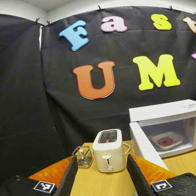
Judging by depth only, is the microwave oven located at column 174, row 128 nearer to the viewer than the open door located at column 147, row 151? No.
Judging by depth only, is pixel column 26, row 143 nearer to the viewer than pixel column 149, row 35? Yes.
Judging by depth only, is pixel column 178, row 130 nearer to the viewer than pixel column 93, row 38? Yes.
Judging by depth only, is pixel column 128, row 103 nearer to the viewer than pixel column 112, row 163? No.
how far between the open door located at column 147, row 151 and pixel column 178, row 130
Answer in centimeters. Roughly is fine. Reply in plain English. roughly 46 centimetres
